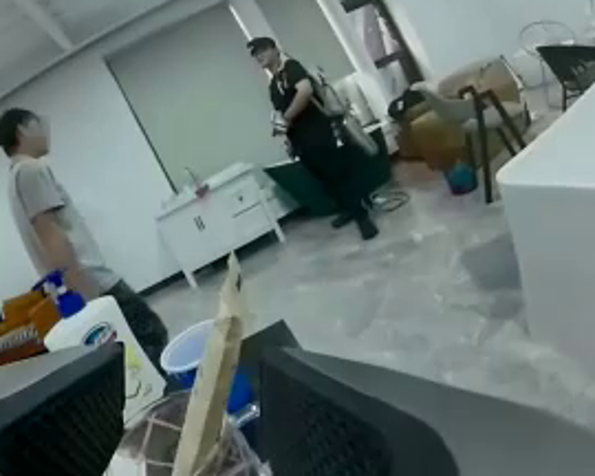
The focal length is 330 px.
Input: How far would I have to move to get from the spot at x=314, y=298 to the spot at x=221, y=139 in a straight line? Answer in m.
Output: 2.1
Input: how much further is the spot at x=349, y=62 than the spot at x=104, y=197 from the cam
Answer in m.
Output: 0.7
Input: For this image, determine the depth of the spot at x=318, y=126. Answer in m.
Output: 2.4
